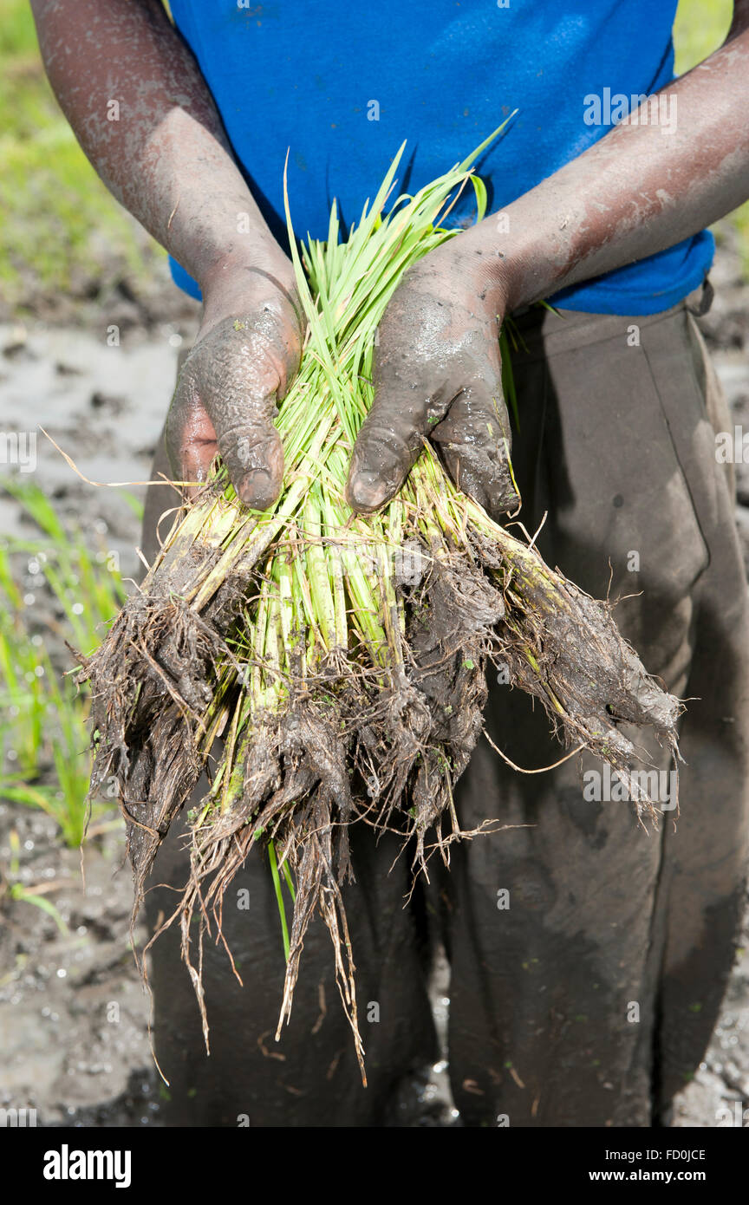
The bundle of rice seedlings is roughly 29.2 centimeters across.
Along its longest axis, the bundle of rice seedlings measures 50.0 centimeters.
